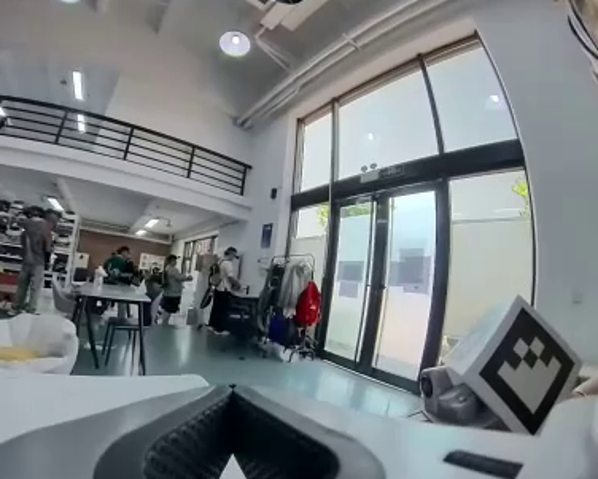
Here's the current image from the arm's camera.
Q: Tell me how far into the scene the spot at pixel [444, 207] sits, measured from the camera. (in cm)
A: The camera is 275.4 centimeters from the spot at pixel [444, 207].
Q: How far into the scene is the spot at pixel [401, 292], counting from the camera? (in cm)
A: That's 291.9 centimeters.
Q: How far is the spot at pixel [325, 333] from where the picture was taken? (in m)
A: 3.453 meters from the camera.
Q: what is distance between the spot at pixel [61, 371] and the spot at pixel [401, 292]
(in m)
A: Straight line: 3.405 meters.
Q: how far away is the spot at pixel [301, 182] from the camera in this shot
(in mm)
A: Around 4521 millimeters.
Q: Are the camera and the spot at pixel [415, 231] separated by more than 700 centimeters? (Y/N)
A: N
